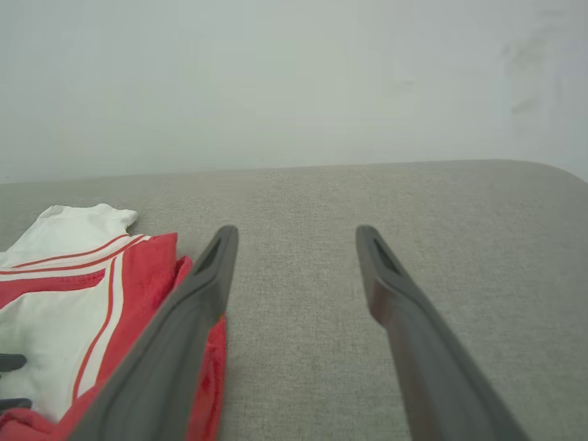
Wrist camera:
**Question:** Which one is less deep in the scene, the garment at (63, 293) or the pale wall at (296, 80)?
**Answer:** garment

